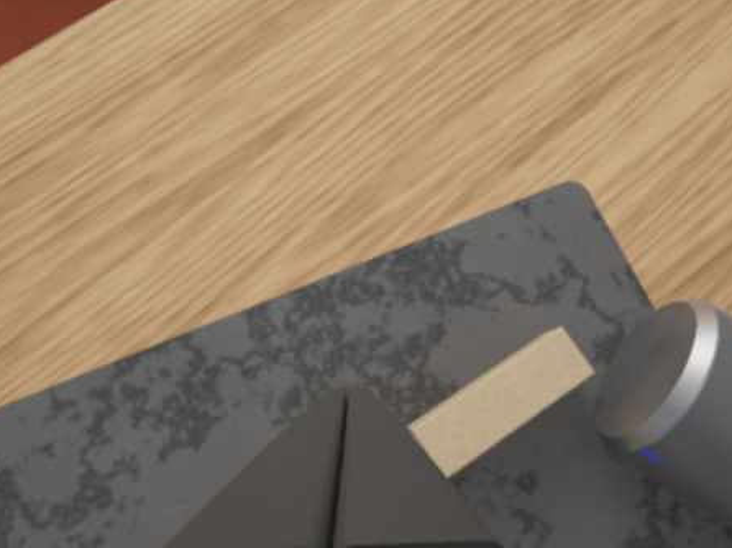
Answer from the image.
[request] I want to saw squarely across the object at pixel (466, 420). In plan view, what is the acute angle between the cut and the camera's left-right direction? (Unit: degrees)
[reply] 58
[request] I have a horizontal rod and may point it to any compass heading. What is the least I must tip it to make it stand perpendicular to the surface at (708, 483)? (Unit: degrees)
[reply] 32
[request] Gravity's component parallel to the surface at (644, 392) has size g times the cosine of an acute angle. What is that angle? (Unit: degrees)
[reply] 0
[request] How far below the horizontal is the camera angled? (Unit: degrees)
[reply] 77
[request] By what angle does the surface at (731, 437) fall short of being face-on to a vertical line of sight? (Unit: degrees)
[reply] 25
